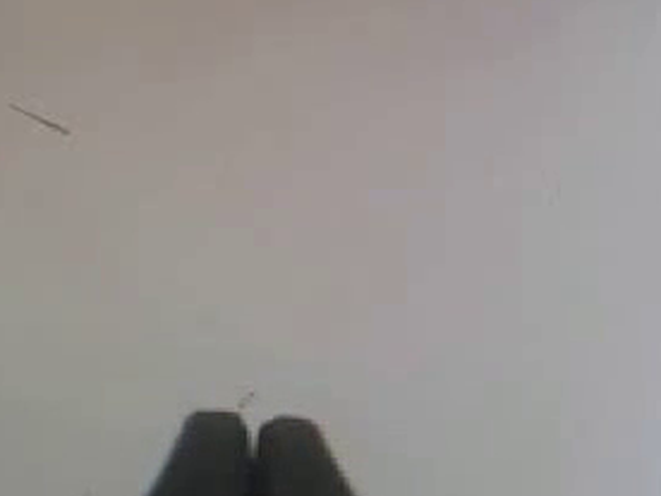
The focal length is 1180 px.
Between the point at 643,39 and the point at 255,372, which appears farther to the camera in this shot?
the point at 643,39

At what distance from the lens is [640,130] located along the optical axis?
0.47 metres

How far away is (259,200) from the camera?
0.43 m

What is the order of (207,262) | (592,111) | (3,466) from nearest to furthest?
(3,466) < (207,262) < (592,111)

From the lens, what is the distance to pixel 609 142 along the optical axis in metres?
0.46

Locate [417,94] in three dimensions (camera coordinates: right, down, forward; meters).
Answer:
(0.036, -0.064, 0.492)

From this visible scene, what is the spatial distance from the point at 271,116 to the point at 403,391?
164 mm

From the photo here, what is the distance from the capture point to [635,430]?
1.120 ft

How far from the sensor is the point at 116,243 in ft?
1.34

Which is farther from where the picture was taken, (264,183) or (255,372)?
(264,183)

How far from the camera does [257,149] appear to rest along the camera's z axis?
457 millimetres

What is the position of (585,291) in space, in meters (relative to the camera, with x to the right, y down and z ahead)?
(0.082, 0.014, 0.390)

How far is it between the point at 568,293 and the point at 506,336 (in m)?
0.03

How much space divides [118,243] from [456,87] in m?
0.17

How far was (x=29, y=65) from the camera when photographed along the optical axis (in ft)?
1.67

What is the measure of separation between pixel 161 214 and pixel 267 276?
5.3 centimetres

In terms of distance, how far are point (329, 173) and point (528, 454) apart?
14.9 centimetres

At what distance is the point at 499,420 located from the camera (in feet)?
1.12

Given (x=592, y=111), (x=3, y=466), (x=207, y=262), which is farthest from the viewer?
(x=592, y=111)

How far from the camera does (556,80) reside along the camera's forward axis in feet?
1.65

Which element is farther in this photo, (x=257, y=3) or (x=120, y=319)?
(x=257, y=3)

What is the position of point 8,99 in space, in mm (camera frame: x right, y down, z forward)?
(-135, -62, 486)

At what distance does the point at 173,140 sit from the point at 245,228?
0.221 ft
